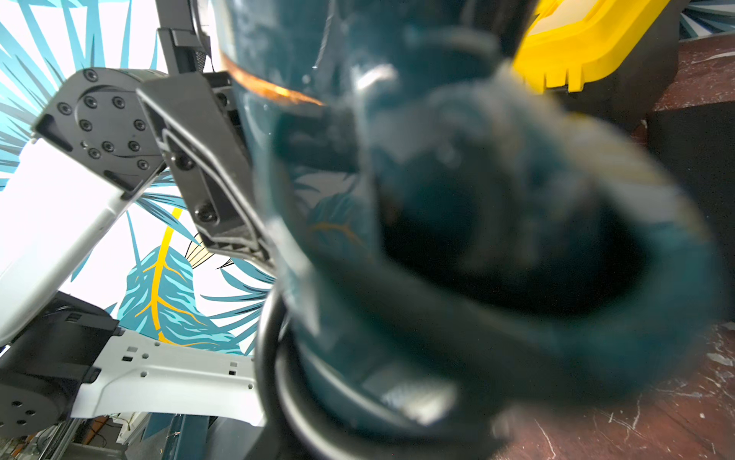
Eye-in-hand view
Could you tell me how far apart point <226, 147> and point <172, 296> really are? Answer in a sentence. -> The direct distance between point <226, 147> and point <172, 296> works out to 0.640 metres.
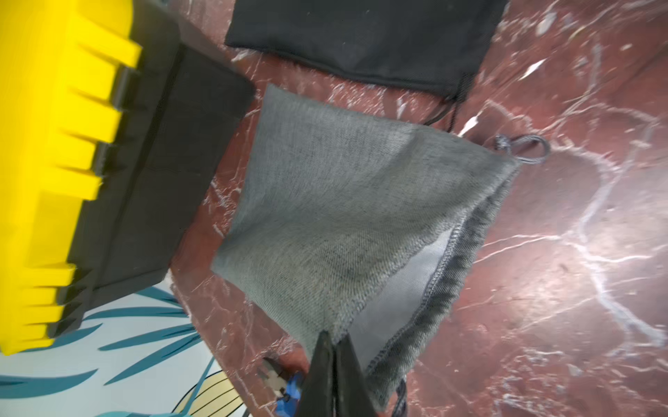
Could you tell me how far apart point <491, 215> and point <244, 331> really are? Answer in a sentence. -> The direct distance between point <491, 215> and point <244, 331> works out to 0.313 metres.
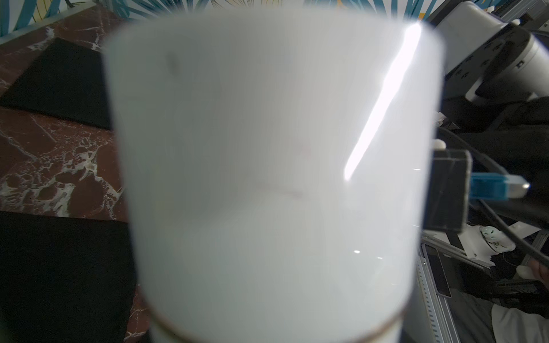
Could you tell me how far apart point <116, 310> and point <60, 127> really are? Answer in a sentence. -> The direct distance between point <116, 310> and point <60, 127> works out to 0.336 metres.
